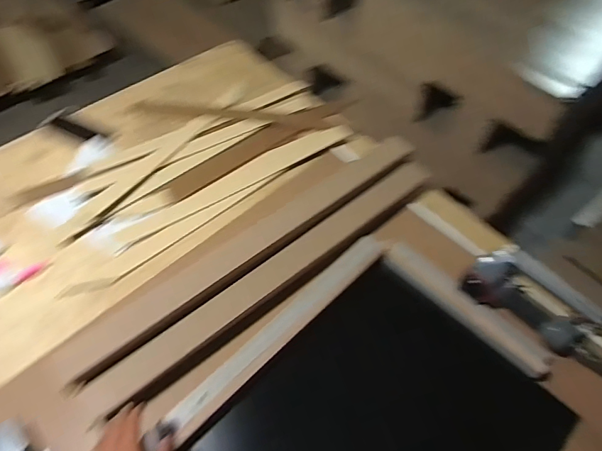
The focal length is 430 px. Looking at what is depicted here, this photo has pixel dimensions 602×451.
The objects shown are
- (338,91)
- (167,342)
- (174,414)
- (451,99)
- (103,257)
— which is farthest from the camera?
(338,91)

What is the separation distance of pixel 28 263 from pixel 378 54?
120.1 centimetres

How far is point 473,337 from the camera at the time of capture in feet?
2.488

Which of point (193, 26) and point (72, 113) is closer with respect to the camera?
point (72, 113)

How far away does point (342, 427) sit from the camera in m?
0.793

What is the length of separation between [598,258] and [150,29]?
8.053ft

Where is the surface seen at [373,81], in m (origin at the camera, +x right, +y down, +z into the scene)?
(0.255, -0.508, 1.507)

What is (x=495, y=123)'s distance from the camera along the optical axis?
1.269 m

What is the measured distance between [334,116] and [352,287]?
472 millimetres

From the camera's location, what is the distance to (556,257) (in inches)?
59.29

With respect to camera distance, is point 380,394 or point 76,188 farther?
point 76,188

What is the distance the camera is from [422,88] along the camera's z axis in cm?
139.8

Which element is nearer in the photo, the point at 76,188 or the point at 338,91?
the point at 76,188

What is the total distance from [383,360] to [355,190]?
0.331 m

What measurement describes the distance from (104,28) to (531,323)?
2636mm

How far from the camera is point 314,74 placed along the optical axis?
1.633 meters

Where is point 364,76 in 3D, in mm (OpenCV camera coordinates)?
(225, -531, 1522)

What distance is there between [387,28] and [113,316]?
1.188m

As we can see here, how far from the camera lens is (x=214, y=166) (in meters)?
0.964

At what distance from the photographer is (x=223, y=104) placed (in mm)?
1086

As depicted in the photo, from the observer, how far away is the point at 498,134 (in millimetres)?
1282

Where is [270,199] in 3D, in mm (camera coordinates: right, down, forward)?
(-62, -51, 848)

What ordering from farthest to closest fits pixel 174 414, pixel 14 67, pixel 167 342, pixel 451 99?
1. pixel 14 67
2. pixel 451 99
3. pixel 167 342
4. pixel 174 414
